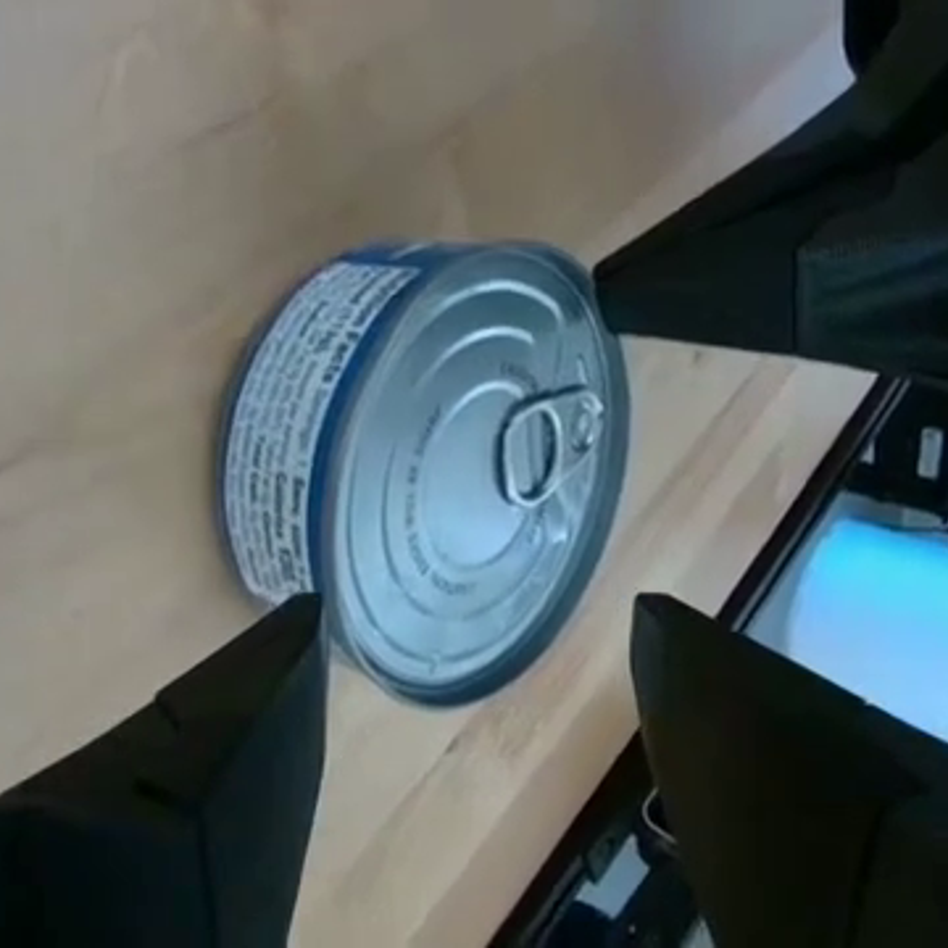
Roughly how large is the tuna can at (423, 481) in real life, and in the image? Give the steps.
Real span ≈ 8.1 cm
Endpoints: (423, 246), (423, 701)
Span in the image = 701 - 246 = 455 px
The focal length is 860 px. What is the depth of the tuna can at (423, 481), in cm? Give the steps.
Depth = focal length × real span / span in the image = 860 × 8.1 / 455 = 15.3 cm
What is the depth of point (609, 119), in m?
0.22
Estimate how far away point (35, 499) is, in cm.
13.6
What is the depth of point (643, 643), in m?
0.10
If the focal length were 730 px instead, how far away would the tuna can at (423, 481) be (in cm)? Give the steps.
Depth = focal length × real span / span in the image = 730 × 8.1 / 455 = 13.0 cm
